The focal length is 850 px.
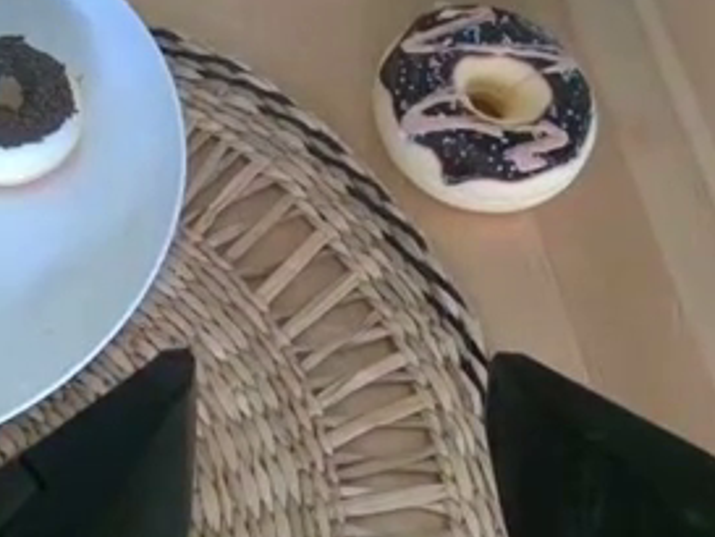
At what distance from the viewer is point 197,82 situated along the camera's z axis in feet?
1.01

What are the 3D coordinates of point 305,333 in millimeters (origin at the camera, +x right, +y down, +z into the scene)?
(-18, 21, 279)

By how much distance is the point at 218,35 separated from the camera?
325 mm

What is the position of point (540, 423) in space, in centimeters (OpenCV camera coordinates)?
(1.9, 1.6, 9.1)

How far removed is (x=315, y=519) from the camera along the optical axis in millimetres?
254

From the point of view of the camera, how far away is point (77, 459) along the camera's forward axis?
0.242 feet

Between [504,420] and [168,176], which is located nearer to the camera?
[504,420]

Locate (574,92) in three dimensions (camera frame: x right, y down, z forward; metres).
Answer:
(0.078, -0.064, 0.320)

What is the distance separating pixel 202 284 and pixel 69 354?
0.06m

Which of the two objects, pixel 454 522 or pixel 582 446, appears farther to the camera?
pixel 454 522

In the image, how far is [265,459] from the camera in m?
0.26

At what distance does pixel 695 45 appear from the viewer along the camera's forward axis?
1.279 feet

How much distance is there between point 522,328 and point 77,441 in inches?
9.61

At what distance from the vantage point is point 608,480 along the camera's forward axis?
7.8 cm

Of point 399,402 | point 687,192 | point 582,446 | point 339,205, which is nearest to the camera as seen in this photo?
point 582,446

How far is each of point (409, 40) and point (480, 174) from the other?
56 millimetres

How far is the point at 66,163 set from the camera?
273mm

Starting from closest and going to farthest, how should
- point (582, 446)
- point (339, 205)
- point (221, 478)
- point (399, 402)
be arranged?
point (582, 446) < point (221, 478) < point (399, 402) < point (339, 205)

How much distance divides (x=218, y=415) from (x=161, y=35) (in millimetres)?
145

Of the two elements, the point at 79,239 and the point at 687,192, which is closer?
the point at 79,239

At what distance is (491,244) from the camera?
0.32 meters

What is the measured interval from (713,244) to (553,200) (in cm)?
6.7

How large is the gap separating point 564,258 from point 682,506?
10.22 inches
